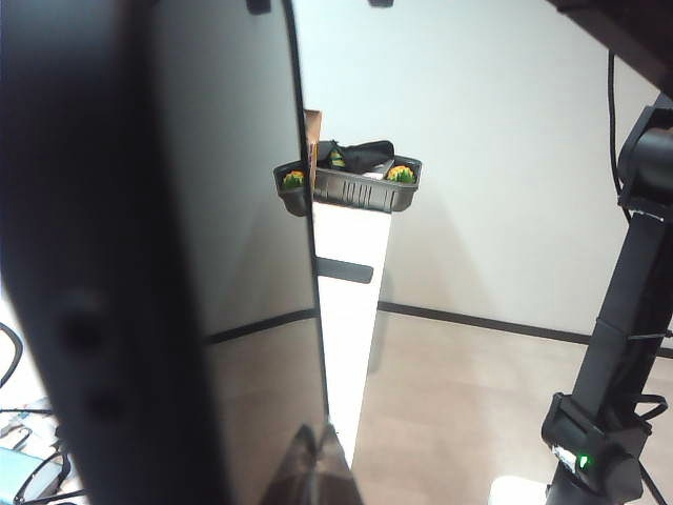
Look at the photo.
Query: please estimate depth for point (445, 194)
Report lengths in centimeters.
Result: Point (445, 194) sits about 216.4 centimeters away.
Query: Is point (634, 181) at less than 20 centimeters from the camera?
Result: No
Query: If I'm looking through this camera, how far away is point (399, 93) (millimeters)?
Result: I'd estimate 1998 millimeters.
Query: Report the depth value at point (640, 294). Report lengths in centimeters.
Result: Close to 37.8 centimeters.
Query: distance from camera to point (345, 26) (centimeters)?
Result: Its depth is about 191.9 centimeters.
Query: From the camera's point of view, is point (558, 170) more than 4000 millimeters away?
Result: No
